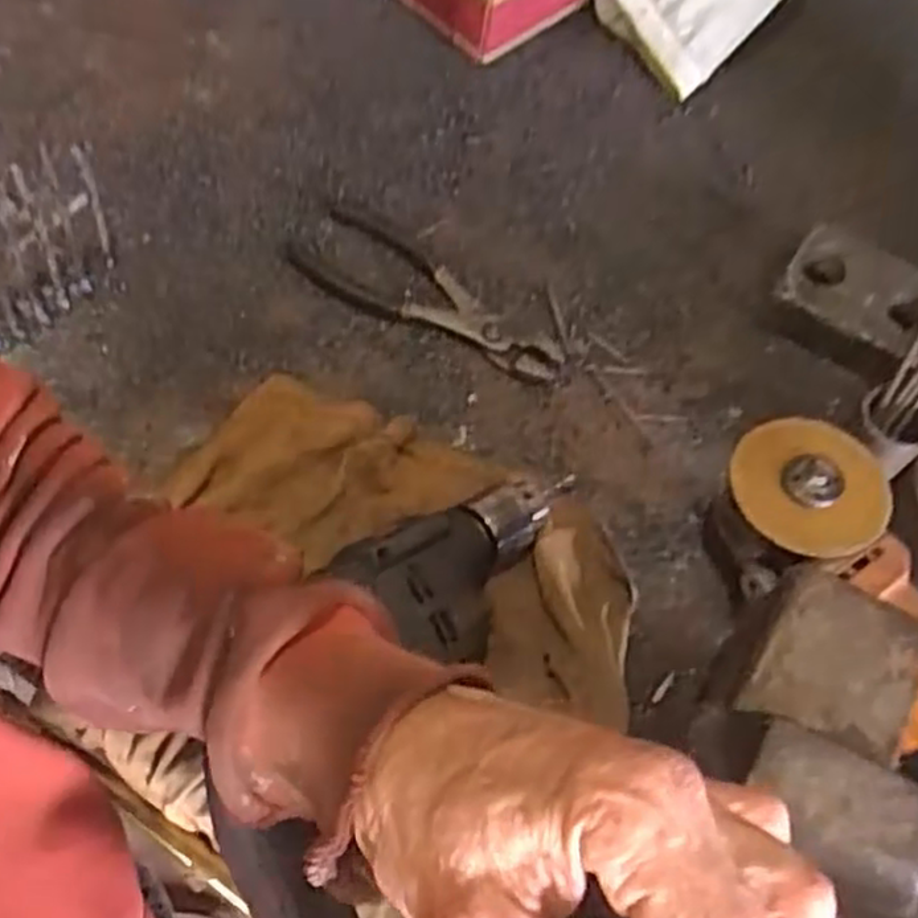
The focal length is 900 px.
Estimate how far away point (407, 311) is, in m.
0.612
